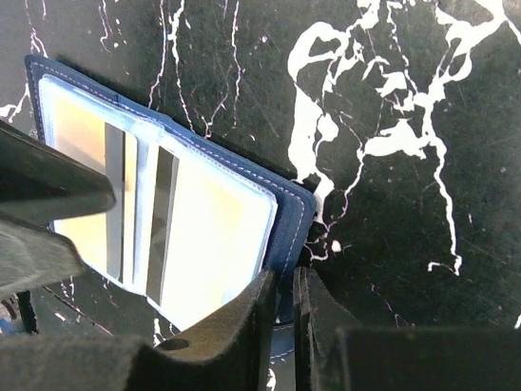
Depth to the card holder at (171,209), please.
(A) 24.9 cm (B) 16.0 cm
B
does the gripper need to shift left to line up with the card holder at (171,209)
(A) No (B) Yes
B
